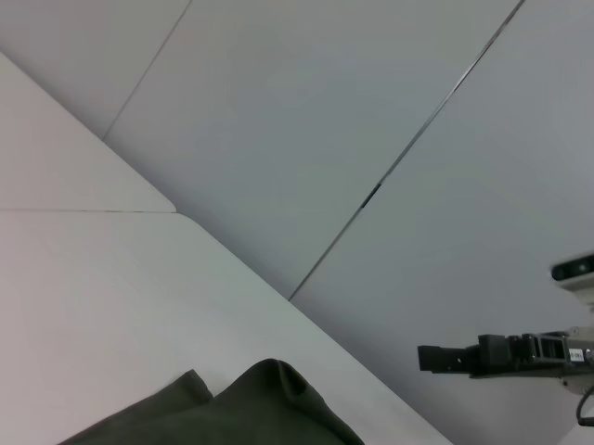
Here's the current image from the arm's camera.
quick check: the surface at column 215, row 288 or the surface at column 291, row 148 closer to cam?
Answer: surface at column 215, row 288
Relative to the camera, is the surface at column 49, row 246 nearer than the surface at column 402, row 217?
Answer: Yes.
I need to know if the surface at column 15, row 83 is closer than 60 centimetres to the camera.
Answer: No.
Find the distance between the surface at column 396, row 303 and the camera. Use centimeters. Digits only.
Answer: 79.7
